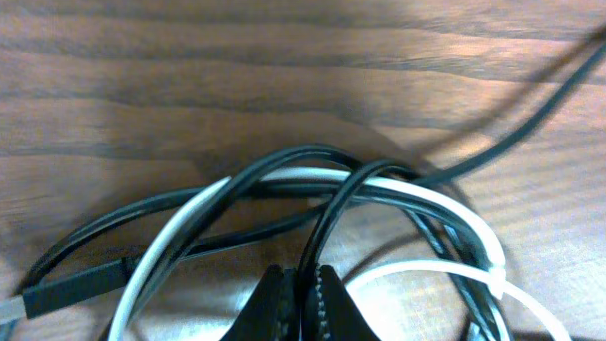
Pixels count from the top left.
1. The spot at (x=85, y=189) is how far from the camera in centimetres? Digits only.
8.9
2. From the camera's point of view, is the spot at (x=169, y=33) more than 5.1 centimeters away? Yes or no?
yes
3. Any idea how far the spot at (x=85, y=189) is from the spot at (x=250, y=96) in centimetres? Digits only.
5.3
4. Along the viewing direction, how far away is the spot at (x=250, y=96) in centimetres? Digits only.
9.4
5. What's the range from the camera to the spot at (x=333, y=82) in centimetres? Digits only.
9.8
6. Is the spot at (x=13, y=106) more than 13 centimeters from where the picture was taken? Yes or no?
no
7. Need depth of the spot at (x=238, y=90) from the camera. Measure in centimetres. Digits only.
9.3
